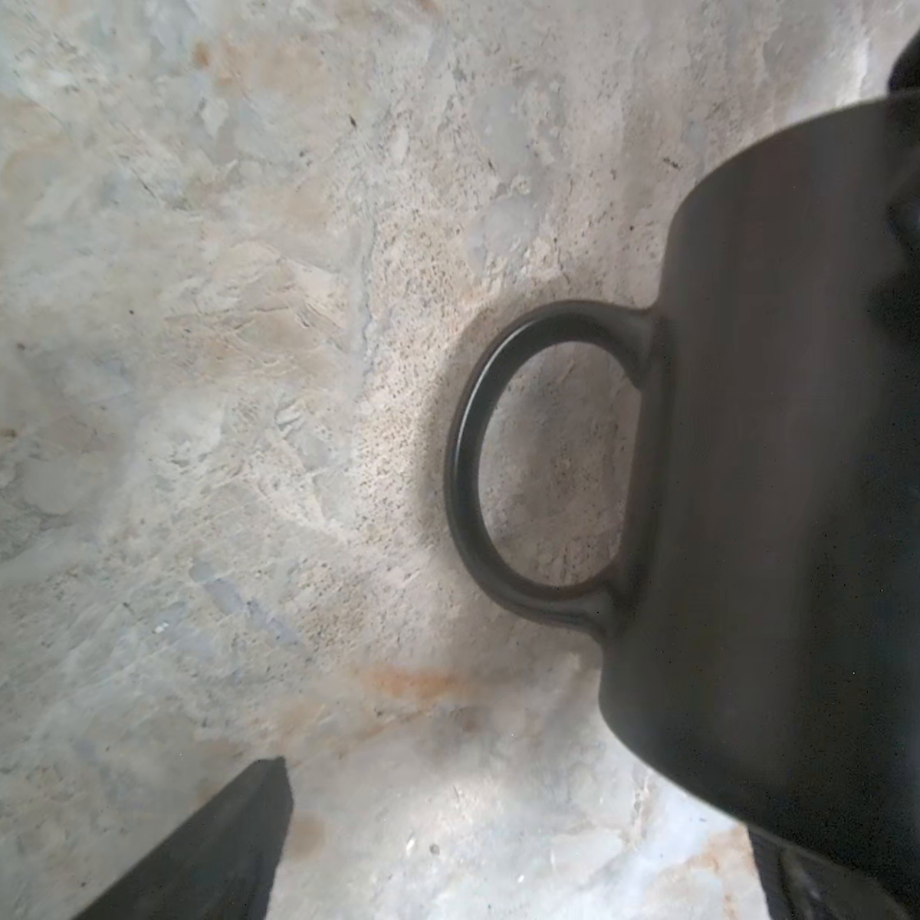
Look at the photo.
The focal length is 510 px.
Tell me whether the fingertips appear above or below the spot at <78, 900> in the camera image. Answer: In the camera image, the fingertips are above the spot at <78, 900>.
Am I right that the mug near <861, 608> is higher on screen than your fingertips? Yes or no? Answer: Yes.
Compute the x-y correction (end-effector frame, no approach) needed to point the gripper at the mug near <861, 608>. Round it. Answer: Shift it 5 cm right and 4 cm up.
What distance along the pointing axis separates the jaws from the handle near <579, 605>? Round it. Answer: Around 3 cm to go.
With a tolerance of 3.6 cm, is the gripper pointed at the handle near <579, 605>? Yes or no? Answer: Yes.
